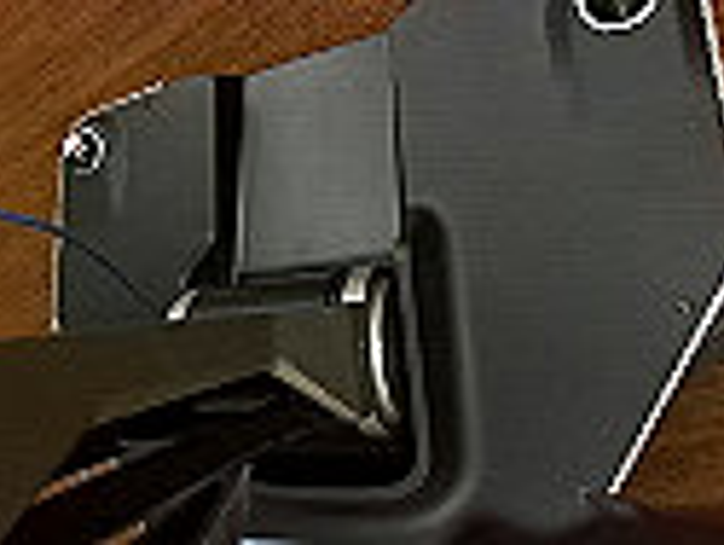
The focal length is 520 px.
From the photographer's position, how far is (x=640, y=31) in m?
0.393

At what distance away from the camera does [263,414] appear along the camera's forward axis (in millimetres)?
296

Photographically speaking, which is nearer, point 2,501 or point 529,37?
point 2,501

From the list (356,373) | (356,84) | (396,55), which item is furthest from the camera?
(356,84)

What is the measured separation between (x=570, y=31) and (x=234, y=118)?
0.330 m

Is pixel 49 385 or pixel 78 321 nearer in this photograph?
pixel 49 385

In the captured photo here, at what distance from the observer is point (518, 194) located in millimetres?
410

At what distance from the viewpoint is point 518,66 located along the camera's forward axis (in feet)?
1.388

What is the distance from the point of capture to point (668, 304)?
0.366 meters

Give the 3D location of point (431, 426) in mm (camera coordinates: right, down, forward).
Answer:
(51, 113, 389)

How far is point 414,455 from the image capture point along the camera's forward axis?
0.385 metres

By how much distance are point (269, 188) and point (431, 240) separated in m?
0.196

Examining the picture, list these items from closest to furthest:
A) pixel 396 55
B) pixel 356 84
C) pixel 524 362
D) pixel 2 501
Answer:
1. pixel 2 501
2. pixel 524 362
3. pixel 396 55
4. pixel 356 84

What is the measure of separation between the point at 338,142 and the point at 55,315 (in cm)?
38.2

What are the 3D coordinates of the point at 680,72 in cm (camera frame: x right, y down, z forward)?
(22.4, -14.2, 38.1)

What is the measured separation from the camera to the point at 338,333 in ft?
1.072

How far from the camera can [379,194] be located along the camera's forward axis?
0.477 meters

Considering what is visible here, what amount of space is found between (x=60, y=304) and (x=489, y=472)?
1.620 ft

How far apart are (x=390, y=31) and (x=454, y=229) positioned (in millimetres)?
192

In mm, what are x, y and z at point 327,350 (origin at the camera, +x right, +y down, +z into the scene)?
(-21, 47, 315)

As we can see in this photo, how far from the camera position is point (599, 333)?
1.236 feet

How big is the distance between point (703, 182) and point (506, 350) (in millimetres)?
175

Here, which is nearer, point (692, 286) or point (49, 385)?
point (49, 385)
